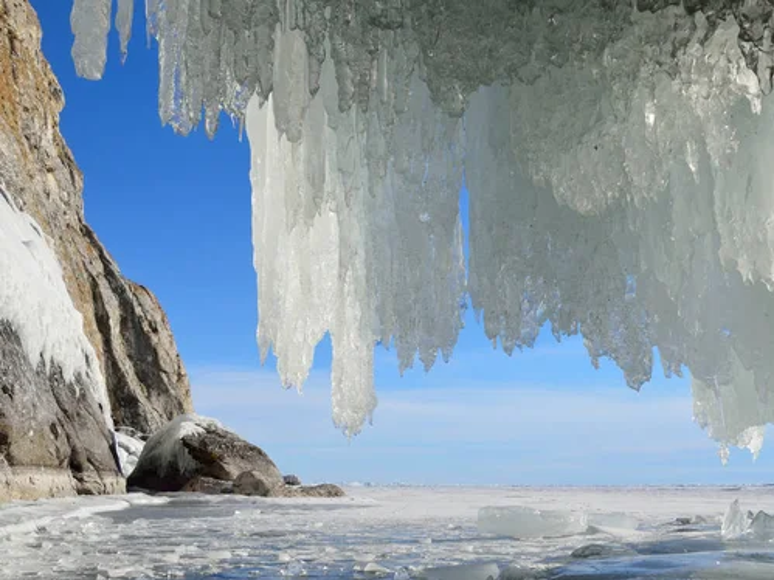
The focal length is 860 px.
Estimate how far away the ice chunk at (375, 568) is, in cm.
431.6
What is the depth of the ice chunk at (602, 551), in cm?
518.2
